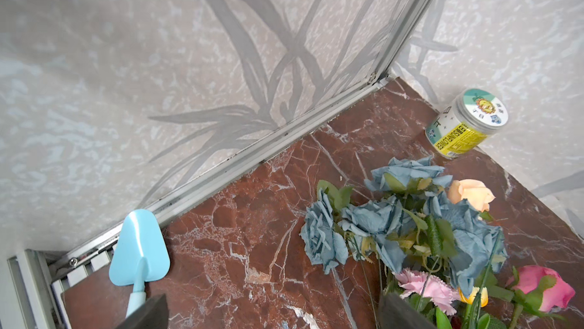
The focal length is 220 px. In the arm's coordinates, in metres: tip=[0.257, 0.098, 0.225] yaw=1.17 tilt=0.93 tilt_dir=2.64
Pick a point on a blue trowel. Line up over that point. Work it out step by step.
Blue trowel: pixel (139, 250)
Going straight down, the gripper lands at: (251, 299)
Error right in the image ≈ -0.149 m
Error up in the image ≈ 0.055 m
Image right, in the arm's axes = (cos(yaw), sin(yaw)) = (cos(1.17), sin(1.17)) = (0.390, 0.921)
Image up, in the arm's axes = (-sin(yaw), cos(yaw)) = (-0.921, 0.390)
Move = error right × image right + error up × image up = -0.149 × (0.390, 0.921) + 0.055 × (-0.921, 0.390) = (-0.109, -0.116) m
Target = tip + move = (0.257, 0.098) + (-0.109, -0.116) = (0.148, -0.018) m
Distance to move = √((-0.109)² + (-0.116)²) = 0.159 m
Lined up before the move (within 0.02 m)? 0.159 ≥ 0.02, so no
